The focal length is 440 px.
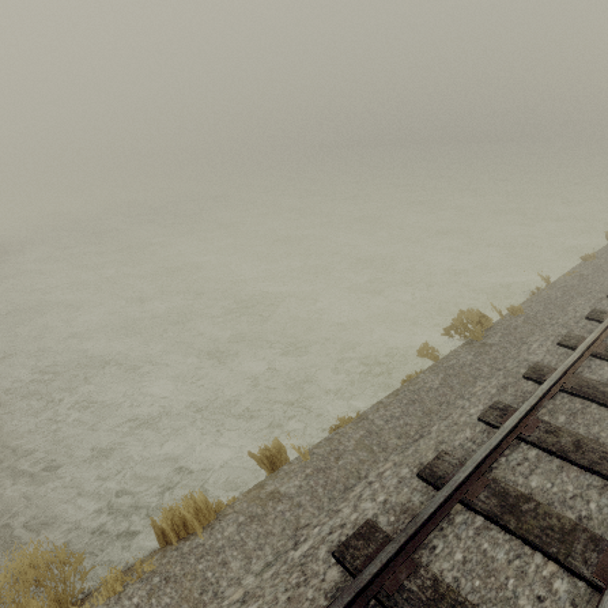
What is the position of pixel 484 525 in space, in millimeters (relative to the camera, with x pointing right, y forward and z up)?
(1888, 4788, -2271)

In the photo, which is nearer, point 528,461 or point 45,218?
point 528,461

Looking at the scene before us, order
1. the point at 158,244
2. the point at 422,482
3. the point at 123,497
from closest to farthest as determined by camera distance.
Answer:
1. the point at 422,482
2. the point at 123,497
3. the point at 158,244

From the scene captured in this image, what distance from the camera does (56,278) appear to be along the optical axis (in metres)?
16.9

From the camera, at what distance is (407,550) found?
4.53 m

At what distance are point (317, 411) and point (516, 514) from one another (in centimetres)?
414

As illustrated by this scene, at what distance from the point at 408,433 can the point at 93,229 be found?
23.7 metres

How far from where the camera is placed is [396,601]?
4140mm

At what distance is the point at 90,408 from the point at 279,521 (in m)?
5.31

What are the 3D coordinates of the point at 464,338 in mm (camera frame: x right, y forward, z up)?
(3623, 9870, -721)

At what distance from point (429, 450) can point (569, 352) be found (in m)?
3.64

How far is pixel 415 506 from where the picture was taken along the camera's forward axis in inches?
200

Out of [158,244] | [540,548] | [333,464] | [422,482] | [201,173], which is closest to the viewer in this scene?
[540,548]

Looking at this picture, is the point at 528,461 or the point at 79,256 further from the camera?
the point at 79,256

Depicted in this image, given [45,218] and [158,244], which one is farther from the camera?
[45,218]

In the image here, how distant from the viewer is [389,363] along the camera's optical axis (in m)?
9.89

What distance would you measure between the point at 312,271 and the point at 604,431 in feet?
37.2

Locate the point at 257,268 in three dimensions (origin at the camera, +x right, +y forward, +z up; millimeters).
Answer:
(-1767, 16738, 1430)

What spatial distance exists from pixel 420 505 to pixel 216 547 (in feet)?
7.40

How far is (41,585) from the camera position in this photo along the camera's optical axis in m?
4.79

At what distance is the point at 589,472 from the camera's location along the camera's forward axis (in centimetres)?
526
